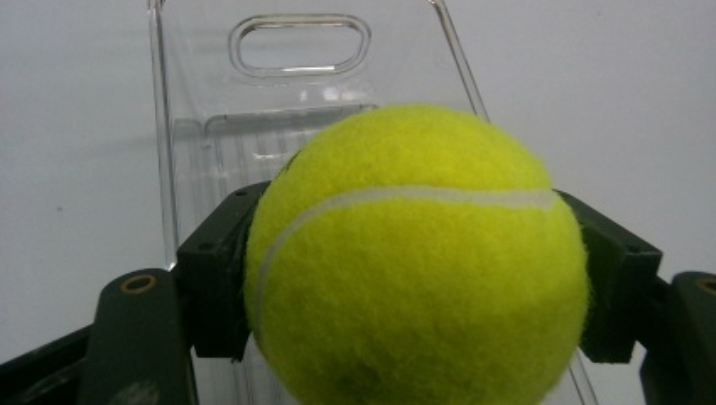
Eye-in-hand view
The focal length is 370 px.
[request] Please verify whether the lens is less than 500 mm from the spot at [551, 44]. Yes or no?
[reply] Yes
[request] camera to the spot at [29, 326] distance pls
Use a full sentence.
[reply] Seen from the camera, the spot at [29, 326] lies at a depth of 148 mm.
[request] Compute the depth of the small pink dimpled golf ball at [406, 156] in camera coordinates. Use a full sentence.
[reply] I don't see a small pink dimpled golf ball.
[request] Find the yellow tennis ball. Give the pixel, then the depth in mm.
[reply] [414, 257], 47 mm
